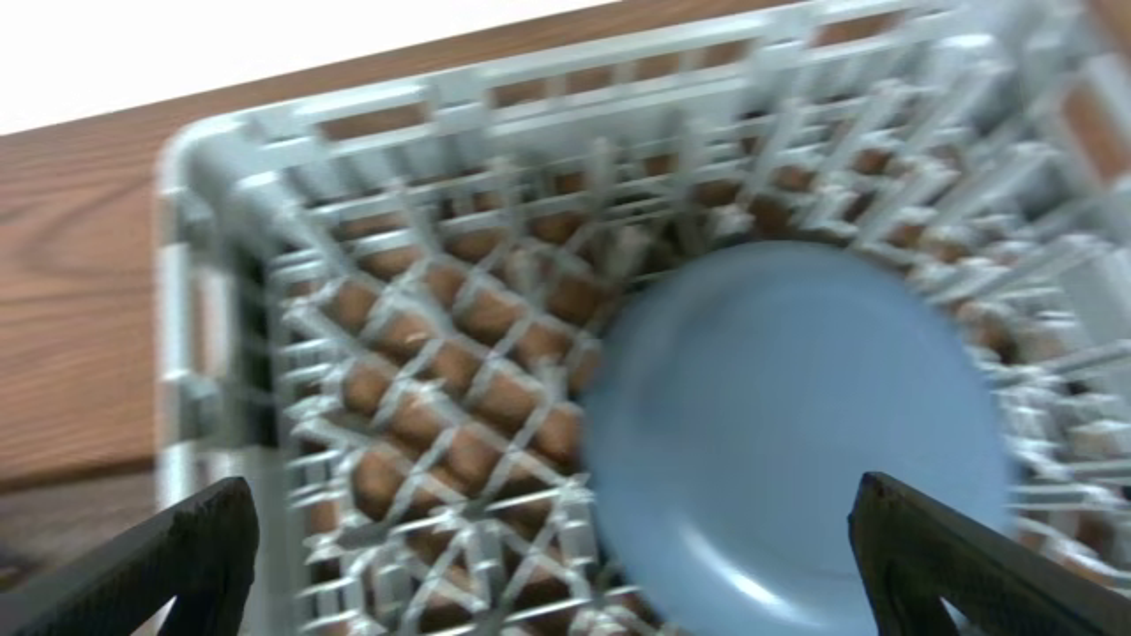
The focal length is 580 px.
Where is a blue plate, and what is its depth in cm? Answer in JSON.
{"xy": [787, 380], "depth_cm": 24.2}
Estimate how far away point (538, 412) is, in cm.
32.8
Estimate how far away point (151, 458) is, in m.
0.332
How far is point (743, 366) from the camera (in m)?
0.244
